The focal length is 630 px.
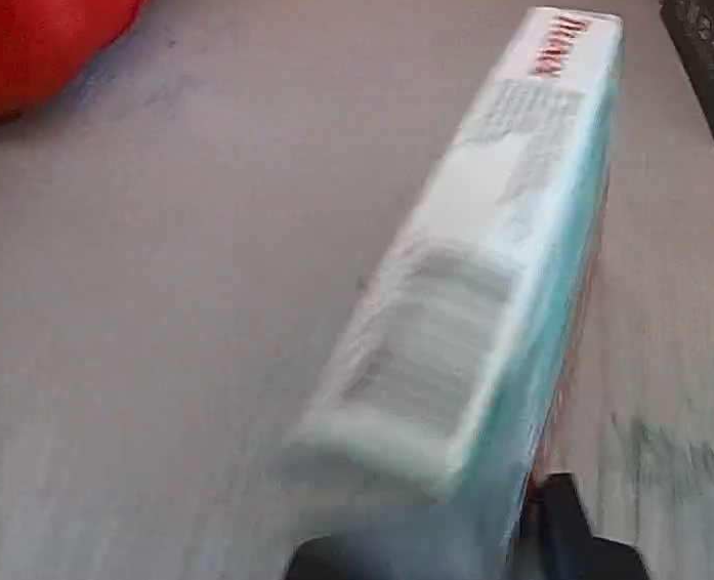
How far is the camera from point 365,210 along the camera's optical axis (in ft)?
0.54

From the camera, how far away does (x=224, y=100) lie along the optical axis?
8.14 inches

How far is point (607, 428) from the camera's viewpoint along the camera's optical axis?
4.75 inches

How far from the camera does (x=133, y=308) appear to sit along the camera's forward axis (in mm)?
152

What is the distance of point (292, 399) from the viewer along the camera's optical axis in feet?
0.43

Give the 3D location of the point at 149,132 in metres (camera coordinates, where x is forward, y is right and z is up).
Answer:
(0.200, -0.071, 0.053)

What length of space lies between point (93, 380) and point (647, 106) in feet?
0.61

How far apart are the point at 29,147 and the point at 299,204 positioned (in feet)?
0.38

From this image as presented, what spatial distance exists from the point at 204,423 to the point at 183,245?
0.179 ft

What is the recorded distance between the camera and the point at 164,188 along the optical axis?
0.18 meters

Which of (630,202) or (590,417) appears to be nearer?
(590,417)

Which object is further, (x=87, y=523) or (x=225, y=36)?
(x=225, y=36)

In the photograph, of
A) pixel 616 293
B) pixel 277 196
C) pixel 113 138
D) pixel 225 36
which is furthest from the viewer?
pixel 225 36

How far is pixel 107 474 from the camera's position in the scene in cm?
12.4

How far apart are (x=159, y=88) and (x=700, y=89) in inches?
7.67

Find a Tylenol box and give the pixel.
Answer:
[473,281]

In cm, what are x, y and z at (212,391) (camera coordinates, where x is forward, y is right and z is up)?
(13.5, -3.2, -2.2)

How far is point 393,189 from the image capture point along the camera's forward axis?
17.0 centimetres
